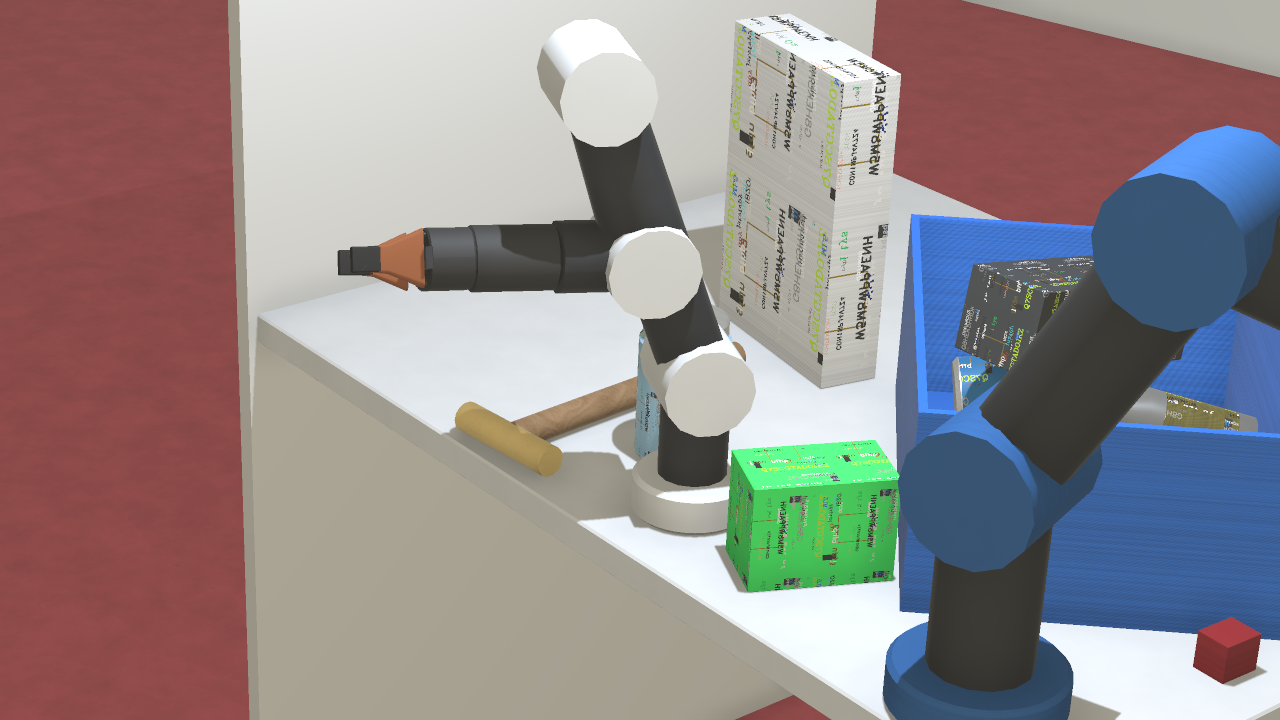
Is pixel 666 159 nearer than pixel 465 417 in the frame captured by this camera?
No

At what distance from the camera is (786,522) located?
6.368 ft

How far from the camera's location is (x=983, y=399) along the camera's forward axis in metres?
1.753

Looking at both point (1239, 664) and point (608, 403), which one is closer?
point (1239, 664)

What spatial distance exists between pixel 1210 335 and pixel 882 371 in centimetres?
29.7

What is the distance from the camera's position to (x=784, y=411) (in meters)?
2.253

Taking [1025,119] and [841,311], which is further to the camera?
[1025,119]

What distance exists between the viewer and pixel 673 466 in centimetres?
203.9

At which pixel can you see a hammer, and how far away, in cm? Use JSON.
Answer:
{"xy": [547, 424], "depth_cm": 216.7}

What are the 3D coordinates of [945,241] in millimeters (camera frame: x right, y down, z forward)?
(269, -104, 2235)

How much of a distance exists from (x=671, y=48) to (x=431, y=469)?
19.63 inches

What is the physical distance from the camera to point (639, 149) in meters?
1.906

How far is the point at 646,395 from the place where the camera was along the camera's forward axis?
83.39 inches

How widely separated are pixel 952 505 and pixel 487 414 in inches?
22.33

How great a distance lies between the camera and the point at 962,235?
2231 millimetres

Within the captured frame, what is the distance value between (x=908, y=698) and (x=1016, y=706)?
75 millimetres

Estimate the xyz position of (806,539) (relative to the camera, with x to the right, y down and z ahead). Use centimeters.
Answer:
(12.8, 13.8, 195.1)

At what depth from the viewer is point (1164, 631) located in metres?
1.932
